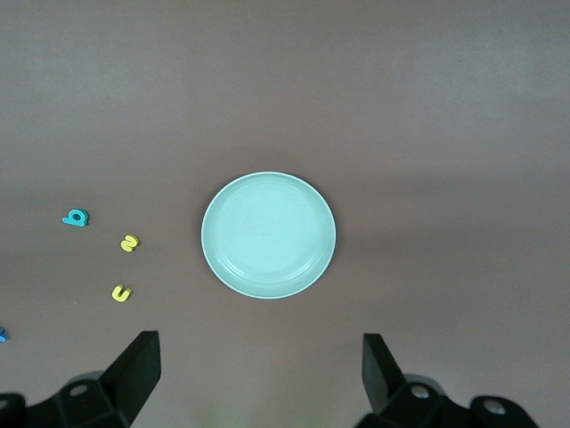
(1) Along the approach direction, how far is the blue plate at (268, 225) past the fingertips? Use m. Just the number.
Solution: 0.365
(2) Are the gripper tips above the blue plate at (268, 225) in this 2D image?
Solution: no
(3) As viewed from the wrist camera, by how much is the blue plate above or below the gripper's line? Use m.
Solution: up: 0.003
